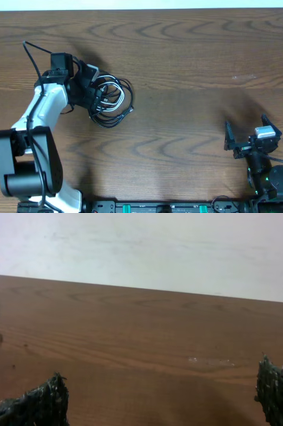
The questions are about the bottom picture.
| depth reading for pixel 173,229 | 52.3 centimeters |
| nearer the camera, pixel 108,271 or pixel 249,371 | pixel 249,371 |
| the white wall at 157,248 distance from lens | 55.8 centimeters |
| pixel 129,278 depth (from camera) | 62.2 centimeters |
